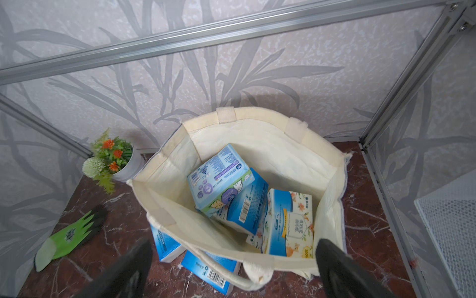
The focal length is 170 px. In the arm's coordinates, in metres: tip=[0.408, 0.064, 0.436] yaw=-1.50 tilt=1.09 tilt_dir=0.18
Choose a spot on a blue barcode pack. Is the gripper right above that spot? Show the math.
Blue barcode pack: pixel (192, 263)
Going straight down, the gripper lands at: (257, 262)
Offset right in the image: about -0.180 m
Offset up in the image: about 0.010 m
Image right, in the arm's axes = (cos(yaw), sin(yaw)) = (cos(-1.50), sin(-1.50)) = (0.071, -0.997)
Image up, in the arm's axes = (-sin(yaw), cos(yaw)) = (0.997, 0.071)
Move = offset right * image right + offset up * image up = -0.180 * (0.071, -0.997) + 0.010 * (0.997, 0.071) = (-0.003, 0.180) m
Goal = tip + move = (0.408, 0.064) + (-0.003, 0.180) = (0.405, 0.244) m
Distance to move = sqrt((-0.003)^2 + 0.180^2) = 0.180 m
Lined up (within 0.02 m)? 0.180 >= 0.02, so no
